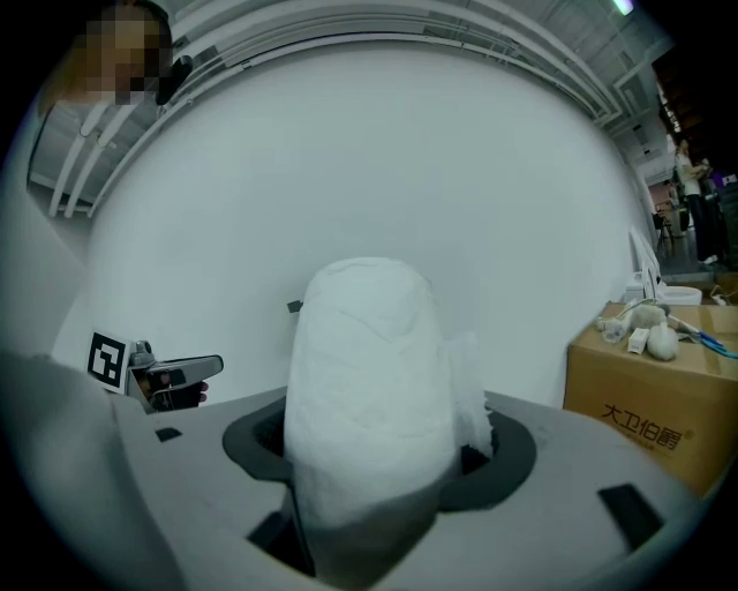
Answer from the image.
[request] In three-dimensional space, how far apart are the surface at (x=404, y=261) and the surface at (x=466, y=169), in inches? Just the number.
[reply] 15.8
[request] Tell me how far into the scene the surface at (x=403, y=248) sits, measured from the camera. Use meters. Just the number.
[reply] 0.444
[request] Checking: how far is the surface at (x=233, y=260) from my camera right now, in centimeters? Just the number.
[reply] 41.0
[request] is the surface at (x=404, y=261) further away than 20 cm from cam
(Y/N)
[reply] Y
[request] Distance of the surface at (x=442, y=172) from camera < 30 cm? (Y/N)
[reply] N
